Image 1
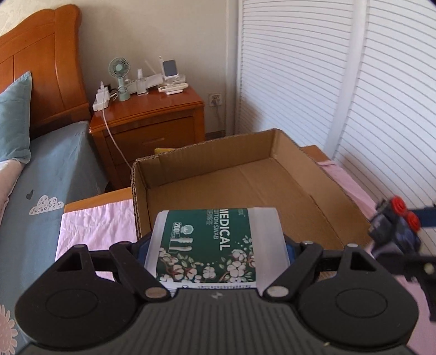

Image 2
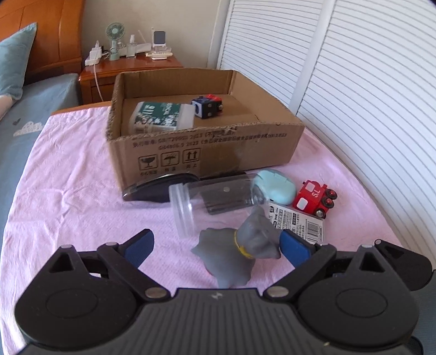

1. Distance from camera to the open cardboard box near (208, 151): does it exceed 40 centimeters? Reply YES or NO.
NO.
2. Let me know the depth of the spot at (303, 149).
It's 37 centimeters away.
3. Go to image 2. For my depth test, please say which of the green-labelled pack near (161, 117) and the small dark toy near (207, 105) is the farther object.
The small dark toy is further.
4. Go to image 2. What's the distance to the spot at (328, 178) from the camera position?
About 32 centimeters from the camera.
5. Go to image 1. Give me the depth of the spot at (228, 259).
About 10 centimeters from the camera.
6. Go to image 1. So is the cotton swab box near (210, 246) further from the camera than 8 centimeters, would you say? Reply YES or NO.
YES.
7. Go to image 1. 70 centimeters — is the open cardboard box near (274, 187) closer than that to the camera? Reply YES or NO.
YES.
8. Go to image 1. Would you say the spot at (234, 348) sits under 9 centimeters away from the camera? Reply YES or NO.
YES.
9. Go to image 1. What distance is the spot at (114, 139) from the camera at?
74 centimeters.
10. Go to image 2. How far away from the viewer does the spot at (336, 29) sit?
The depth is 43 centimeters.
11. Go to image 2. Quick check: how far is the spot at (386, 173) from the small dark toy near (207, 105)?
approx 48 centimeters
